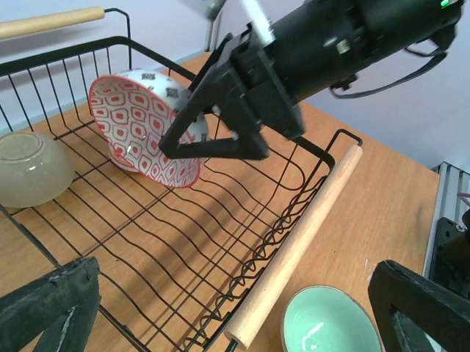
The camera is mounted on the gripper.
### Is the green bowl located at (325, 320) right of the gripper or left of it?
right

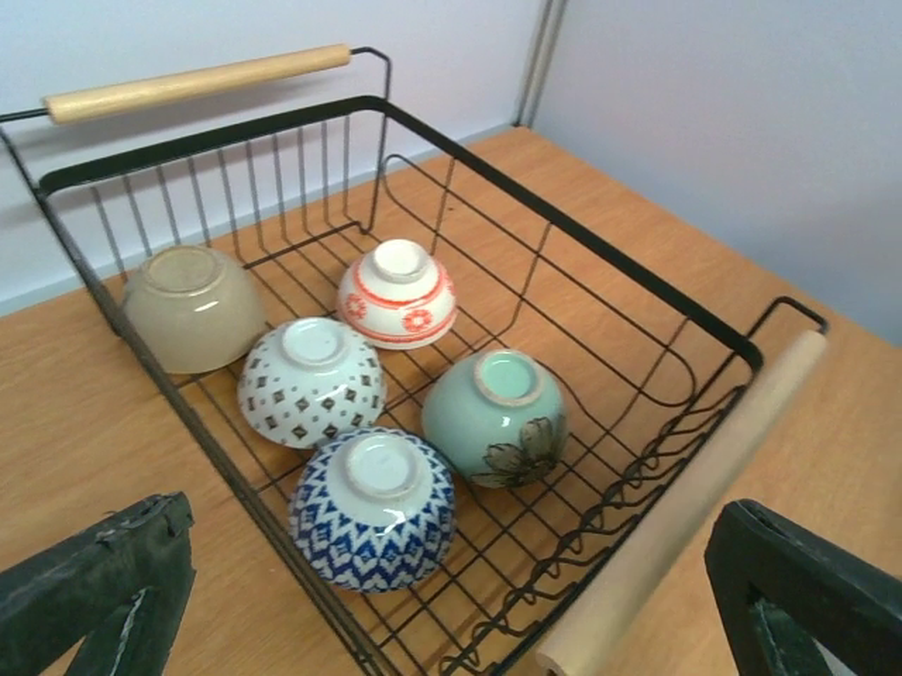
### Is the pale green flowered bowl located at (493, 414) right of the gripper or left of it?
right

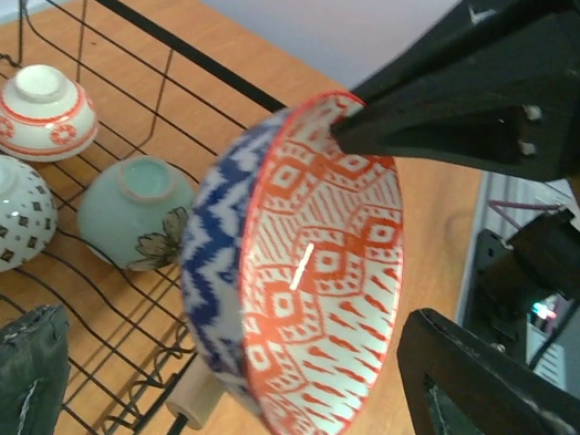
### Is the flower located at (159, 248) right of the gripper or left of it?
left

